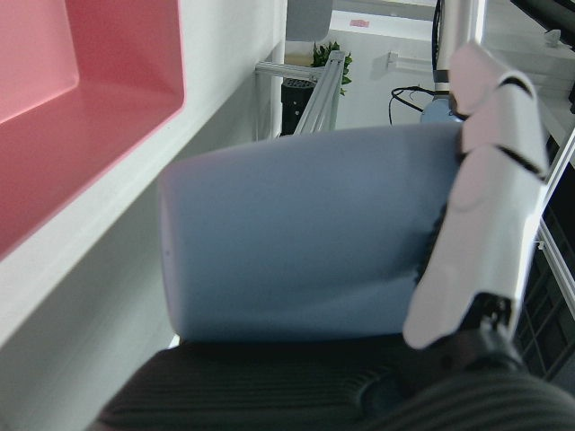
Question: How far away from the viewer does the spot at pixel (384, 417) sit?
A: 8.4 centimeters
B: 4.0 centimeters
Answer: A: 8.4 centimeters

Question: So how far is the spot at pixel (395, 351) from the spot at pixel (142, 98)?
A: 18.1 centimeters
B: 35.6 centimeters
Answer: B: 35.6 centimeters

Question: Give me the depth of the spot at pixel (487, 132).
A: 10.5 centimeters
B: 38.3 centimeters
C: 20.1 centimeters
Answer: A: 10.5 centimeters

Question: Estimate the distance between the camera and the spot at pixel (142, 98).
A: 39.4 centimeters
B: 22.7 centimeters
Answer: A: 39.4 centimeters

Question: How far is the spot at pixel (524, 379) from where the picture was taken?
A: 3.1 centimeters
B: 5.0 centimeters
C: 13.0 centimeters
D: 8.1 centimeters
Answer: D: 8.1 centimeters

